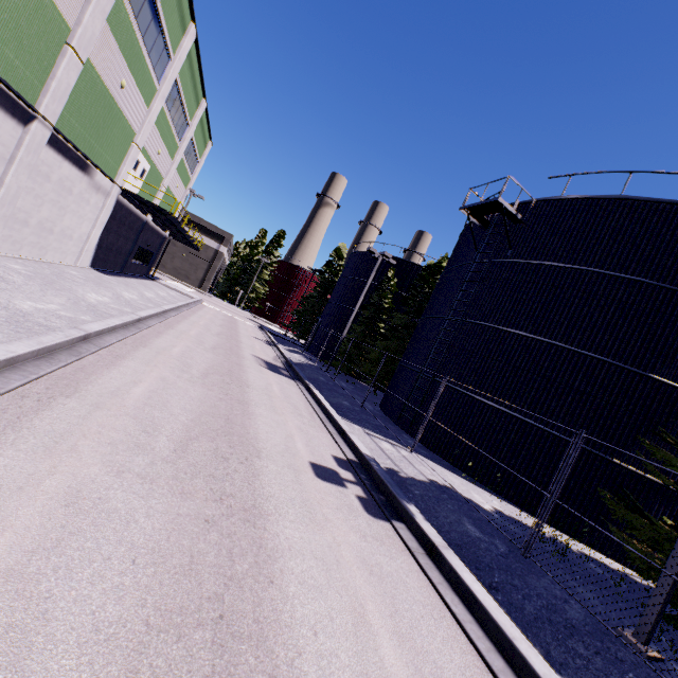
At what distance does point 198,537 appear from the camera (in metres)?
3.89

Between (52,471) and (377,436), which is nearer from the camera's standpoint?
(52,471)

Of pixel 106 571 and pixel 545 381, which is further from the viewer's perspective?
pixel 545 381

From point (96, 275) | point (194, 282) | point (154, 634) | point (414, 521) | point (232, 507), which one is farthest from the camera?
point (194, 282)

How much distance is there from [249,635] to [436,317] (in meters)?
16.7

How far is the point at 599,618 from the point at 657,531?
351 centimetres

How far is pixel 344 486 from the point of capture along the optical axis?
282 inches

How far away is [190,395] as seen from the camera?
812 cm

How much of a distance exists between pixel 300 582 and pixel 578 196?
16735 millimetres

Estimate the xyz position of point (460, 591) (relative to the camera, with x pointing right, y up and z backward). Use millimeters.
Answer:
(1830, -3811, -5113)

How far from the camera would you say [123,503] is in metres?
3.86

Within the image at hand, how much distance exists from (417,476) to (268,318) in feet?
193

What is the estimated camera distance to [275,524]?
4789mm

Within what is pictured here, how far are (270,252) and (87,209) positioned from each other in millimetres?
47224

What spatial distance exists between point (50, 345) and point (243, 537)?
545cm

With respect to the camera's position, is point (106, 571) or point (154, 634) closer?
point (154, 634)

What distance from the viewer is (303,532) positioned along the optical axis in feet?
16.1

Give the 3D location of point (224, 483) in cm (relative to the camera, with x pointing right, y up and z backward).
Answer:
(-176, -221, -518)

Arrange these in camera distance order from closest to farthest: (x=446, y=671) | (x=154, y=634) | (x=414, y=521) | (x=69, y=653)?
1. (x=69, y=653)
2. (x=154, y=634)
3. (x=446, y=671)
4. (x=414, y=521)

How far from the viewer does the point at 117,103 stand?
1566 centimetres

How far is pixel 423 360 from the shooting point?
17.5 metres

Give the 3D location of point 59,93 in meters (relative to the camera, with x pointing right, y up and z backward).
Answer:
(-9.64, 8.47, -11.71)

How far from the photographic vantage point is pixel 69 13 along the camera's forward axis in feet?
35.6
